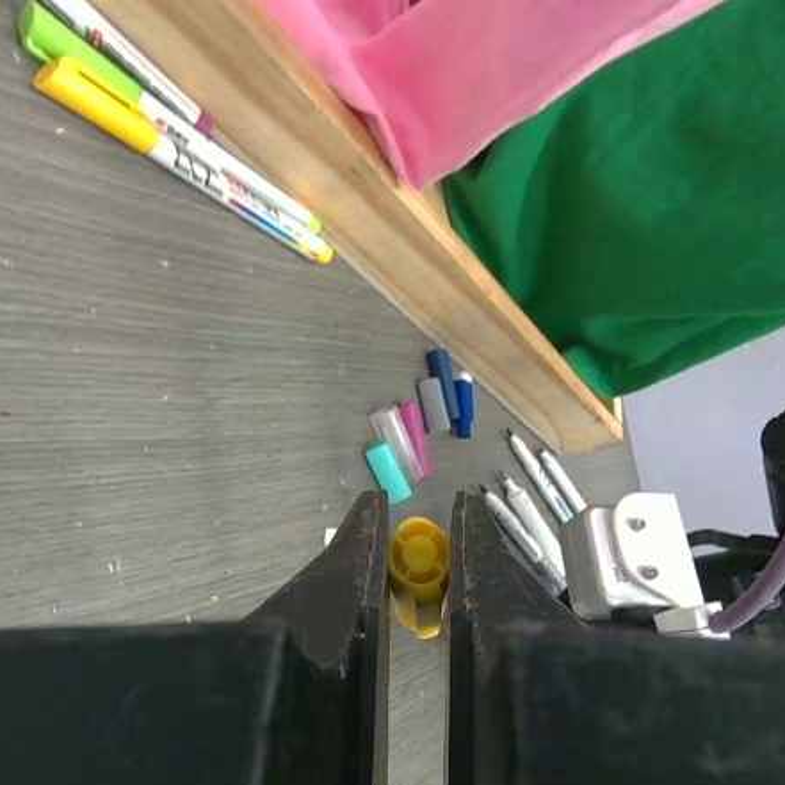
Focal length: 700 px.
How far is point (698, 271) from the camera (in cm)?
40.9
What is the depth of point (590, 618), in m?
0.27
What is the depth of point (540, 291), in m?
0.48
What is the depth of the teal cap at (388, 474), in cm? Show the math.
Actual size ≈ 3.1 cm
Edge pixels: (374, 446), (402, 501)
Apparent size = √((402 - 374)² + (501 - 446)²) = 62 px
Distance = focal length · actual size / apparent size = 700 · 3.1 / 62 = 35.0 cm
